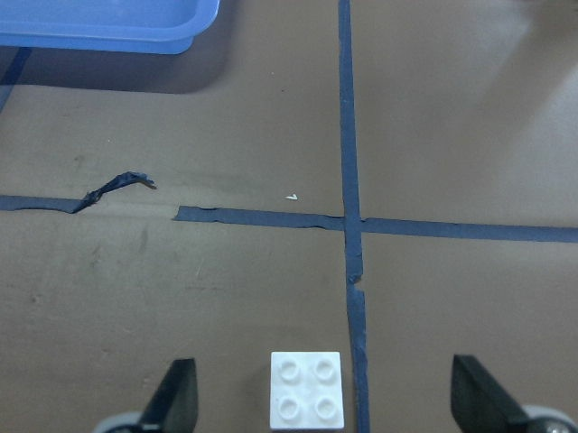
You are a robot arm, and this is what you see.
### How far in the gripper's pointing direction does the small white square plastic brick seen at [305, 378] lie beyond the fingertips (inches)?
0.9 in

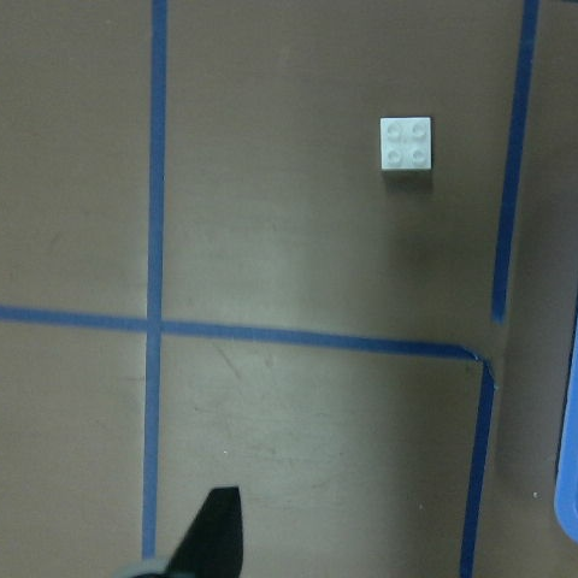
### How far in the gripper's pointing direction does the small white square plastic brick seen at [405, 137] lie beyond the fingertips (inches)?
8.9 in

